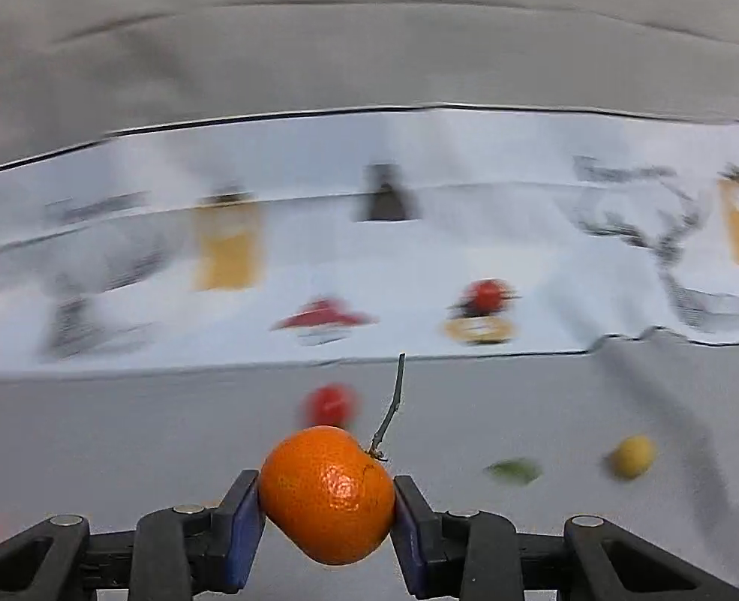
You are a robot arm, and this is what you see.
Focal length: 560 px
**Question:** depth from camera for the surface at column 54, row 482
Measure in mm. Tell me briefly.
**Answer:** 333 mm, roughly.

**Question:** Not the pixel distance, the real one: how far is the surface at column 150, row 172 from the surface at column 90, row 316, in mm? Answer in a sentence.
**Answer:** I'd say 163 mm.

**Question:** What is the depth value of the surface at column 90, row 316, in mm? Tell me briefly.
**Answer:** Somewhere near 518 mm.

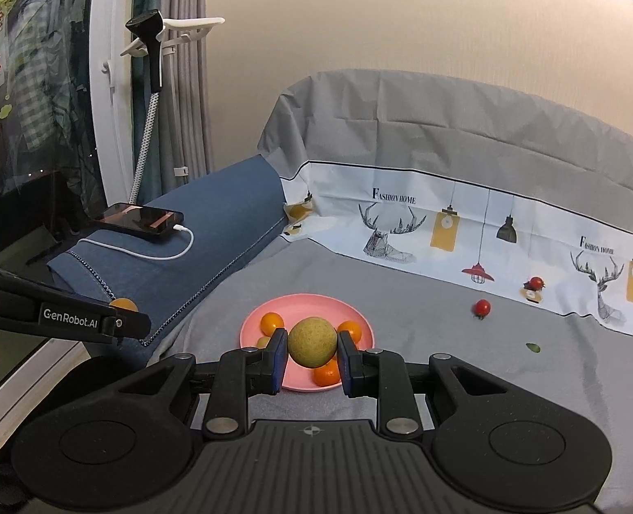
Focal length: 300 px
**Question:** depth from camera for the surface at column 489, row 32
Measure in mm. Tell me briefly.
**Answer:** 584 mm, roughly.

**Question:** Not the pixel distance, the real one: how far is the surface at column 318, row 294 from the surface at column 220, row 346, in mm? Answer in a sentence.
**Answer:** I'd say 211 mm.

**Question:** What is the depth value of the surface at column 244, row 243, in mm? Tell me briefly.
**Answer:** Somewhere near 625 mm.

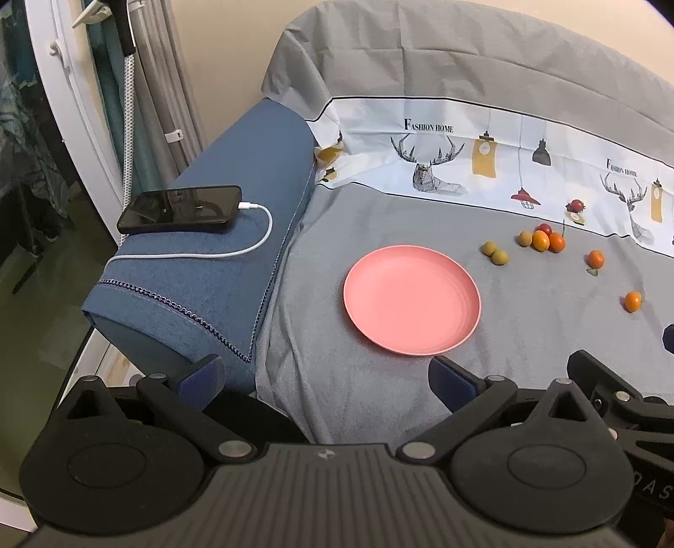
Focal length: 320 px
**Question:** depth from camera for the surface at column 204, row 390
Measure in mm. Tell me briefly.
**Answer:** 113 mm, roughly.

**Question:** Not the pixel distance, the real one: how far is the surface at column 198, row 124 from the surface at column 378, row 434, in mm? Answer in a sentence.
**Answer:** I'd say 1095 mm.

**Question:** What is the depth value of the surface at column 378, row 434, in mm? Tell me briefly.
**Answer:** Somewhere near 329 mm.

